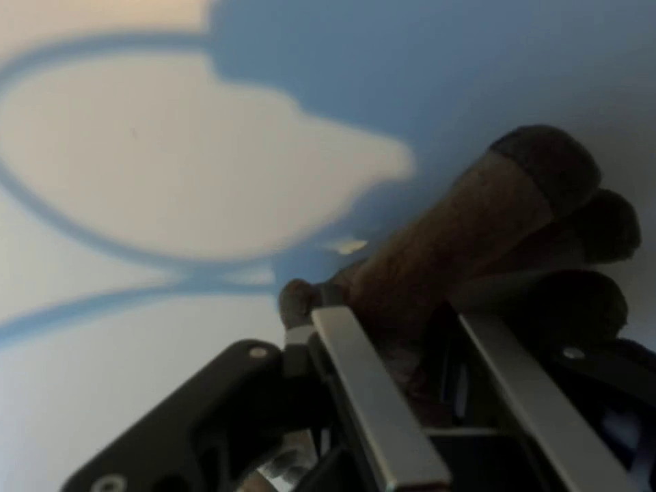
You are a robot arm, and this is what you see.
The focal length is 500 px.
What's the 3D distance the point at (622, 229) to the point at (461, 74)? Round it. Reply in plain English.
~7 centimetres
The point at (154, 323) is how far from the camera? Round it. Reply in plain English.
Roughly 21 centimetres from the viewpoint.
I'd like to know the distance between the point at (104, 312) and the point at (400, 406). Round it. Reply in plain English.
About 15 centimetres.
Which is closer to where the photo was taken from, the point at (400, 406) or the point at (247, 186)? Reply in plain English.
The point at (400, 406) is in front.
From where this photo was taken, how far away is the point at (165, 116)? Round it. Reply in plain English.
Roughly 16 centimetres from the viewpoint.
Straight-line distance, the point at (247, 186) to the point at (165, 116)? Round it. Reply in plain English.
Approximately 4 centimetres.
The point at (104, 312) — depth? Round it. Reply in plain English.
Maybe 20 centimetres.
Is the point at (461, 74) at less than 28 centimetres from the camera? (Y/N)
Y
